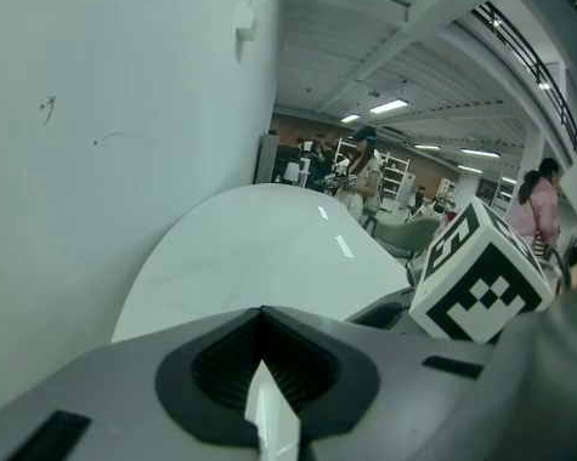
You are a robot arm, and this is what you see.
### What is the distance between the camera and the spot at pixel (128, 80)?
0.127 metres.

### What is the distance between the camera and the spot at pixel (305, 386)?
0.069 metres.

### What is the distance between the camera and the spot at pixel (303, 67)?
2.639 metres.

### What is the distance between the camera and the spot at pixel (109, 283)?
0.178 metres.

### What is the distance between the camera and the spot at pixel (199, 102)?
0.322 metres.

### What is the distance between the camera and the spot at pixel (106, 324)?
0.170 metres.

